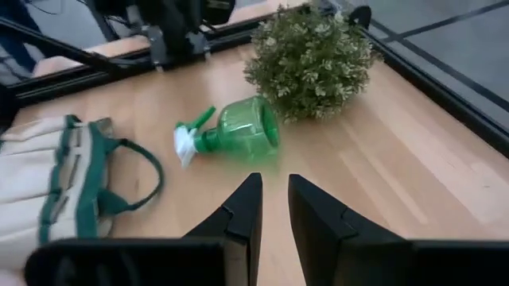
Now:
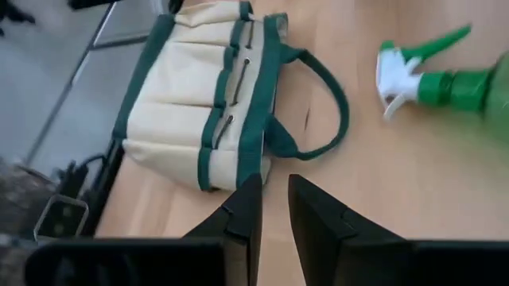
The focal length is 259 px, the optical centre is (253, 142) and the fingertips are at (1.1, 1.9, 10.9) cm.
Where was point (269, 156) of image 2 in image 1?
[108, 217]
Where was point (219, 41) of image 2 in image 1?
[49, 146]
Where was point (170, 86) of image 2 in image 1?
[3, 190]
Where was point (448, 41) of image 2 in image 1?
[208, 115]
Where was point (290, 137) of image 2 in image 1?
[119, 197]
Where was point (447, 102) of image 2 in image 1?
[210, 148]
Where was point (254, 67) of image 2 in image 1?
[84, 158]
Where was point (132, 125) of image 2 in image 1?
out of view
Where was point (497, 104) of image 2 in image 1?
[223, 141]
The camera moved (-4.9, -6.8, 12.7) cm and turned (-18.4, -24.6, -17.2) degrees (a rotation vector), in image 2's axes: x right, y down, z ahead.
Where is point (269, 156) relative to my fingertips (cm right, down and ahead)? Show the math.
Same point in image 1: (108, 217)
Lens distortion: small
Corrected for the turn = (108, 217) rotated by (18.4, 24.6, 17.2) degrees = (231, 104)
Shift in y = 104 - 156 = -52 px
Pixels from centre = 104 - 142 = -38 px
Depth = (focal length * move down - pixels from centre * move ahead) / shift = (259 * (-6.8) - (-38) * 12.7) / (-52) = (-1761.2 - (-482.6)) / (-52) = -1278.6 / (-52) = 24.6 cm
Right of the camera = (x - centre x) * depth / focal length = (269 - 253) * 24.6 / 259 = 1.5 cm
Down from the camera = (y - centre y) * depth / focal length = (156 - 142) * 24.6 / 259 = 1.3 cm
Offset = (right, down, depth) - fingertips = (1.5, 1.3, 24.6) - (1.1, 1.9, 10.9) = (0.4, -0.6, 13.7) cm
Would closing now pinch that exact spot? no
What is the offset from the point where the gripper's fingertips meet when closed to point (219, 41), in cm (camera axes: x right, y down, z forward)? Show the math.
Same point in image 1: (49, 146)
Lens distortion: small, but the parallax is too slight for a reliable depth
Depth ~ 27.5 cm
Right of the camera = (x - centre x) * depth / focal length = (219 - 253) * 27.5 / 259 = -3.6 cm
Down from the camera = (y - centre y) * depth / focal length = (41 - 142) * 27.5 / 259 = -10.7 cm
Offset = (right, down, depth) - fingertips = (-3.6, -10.7, 27.5) - (1.1, 1.9, 10.9) = (-4.7, -12.6, 16.6) cm
Would closing now pinch that exact spot? no
